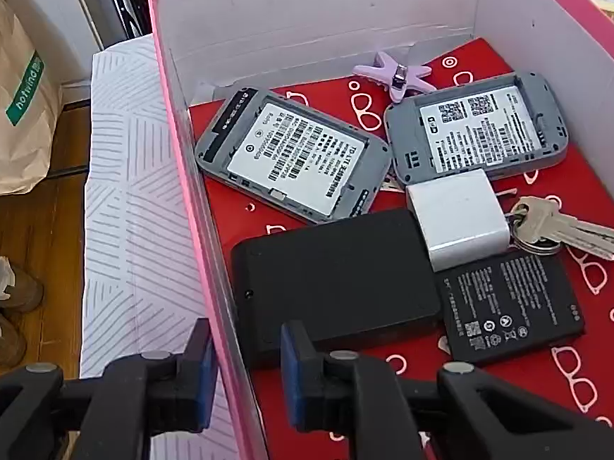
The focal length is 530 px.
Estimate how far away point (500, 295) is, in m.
0.221
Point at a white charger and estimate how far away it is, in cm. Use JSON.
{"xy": [458, 219], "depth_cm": 23.5}
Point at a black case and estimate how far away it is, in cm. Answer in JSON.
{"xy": [331, 282], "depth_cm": 23.4}
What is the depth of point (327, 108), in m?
0.309
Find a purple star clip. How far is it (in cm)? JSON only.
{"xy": [395, 71], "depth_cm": 30.7}
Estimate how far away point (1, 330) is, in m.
0.957
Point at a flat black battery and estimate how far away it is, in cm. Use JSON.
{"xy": [511, 307], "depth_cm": 21.5}
